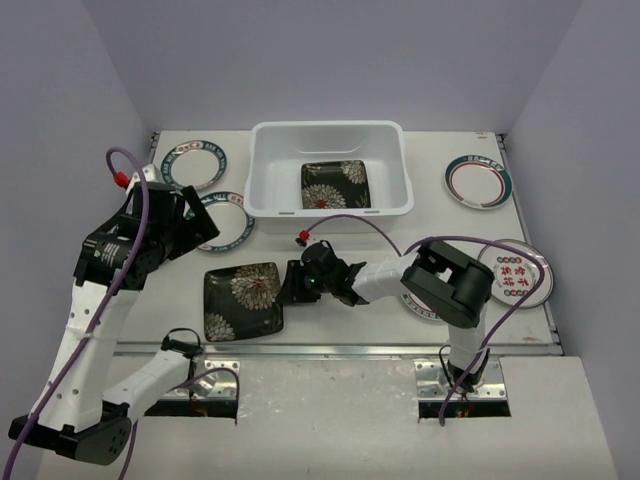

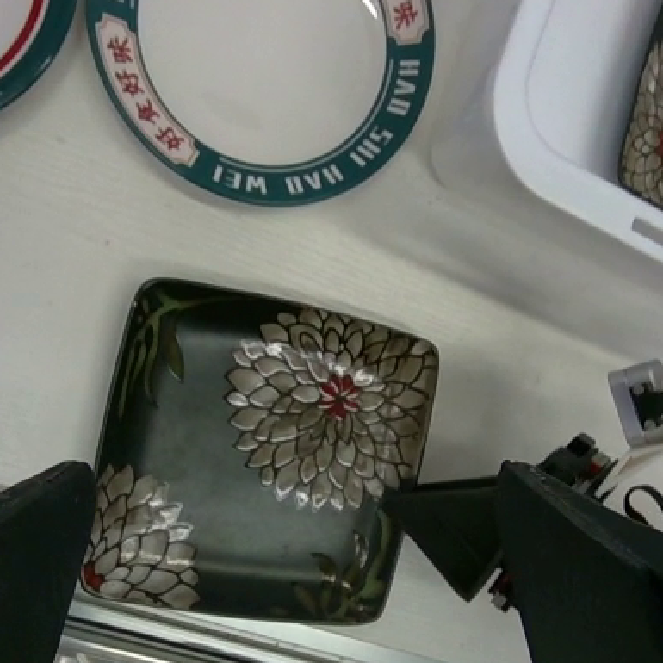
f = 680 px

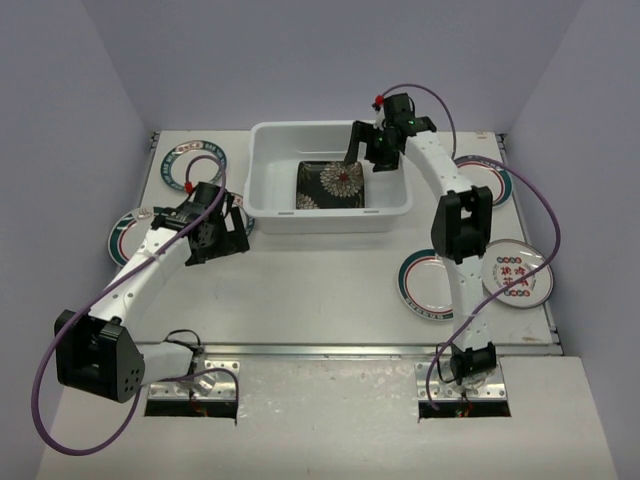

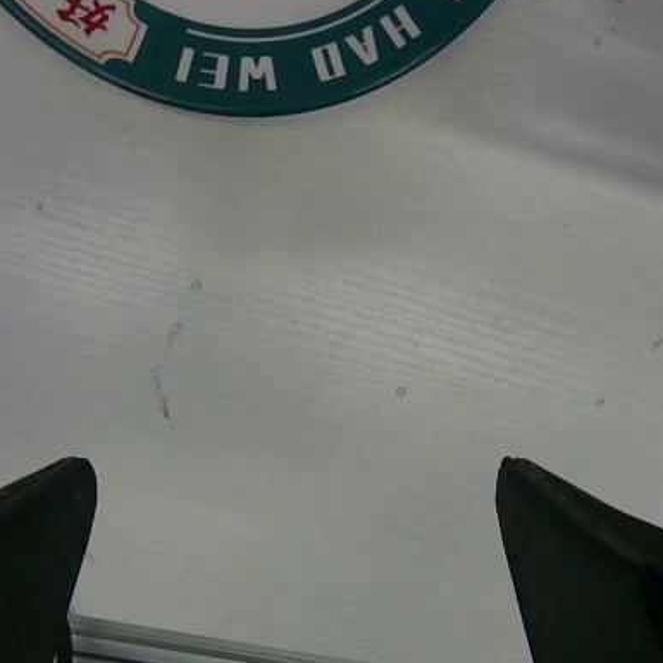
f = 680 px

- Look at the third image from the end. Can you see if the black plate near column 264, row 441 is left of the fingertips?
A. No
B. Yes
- B.
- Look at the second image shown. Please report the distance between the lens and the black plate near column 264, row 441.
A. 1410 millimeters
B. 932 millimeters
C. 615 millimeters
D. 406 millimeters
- D.
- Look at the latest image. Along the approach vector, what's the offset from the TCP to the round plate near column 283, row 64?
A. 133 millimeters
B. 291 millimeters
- A.
